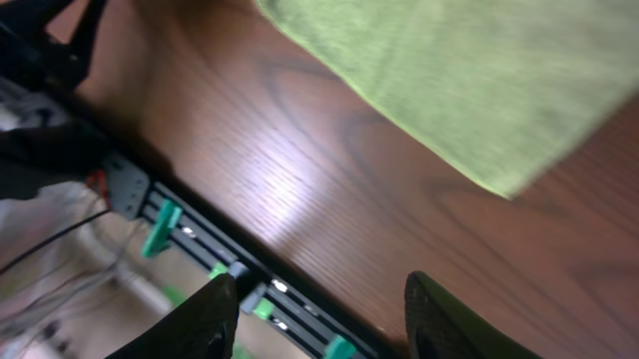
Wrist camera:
- how much farther pixel (135, 298) is than pixel (548, 220): 16.4 cm
- Distance (pixel (180, 264), pixel (245, 205)): 12.5 cm
- depth reading for pixel (556, 216): 26.4 cm
- pixel (130, 26) camera distance: 35.1 cm
- distance camera to pixel (180, 264): 39.6 cm
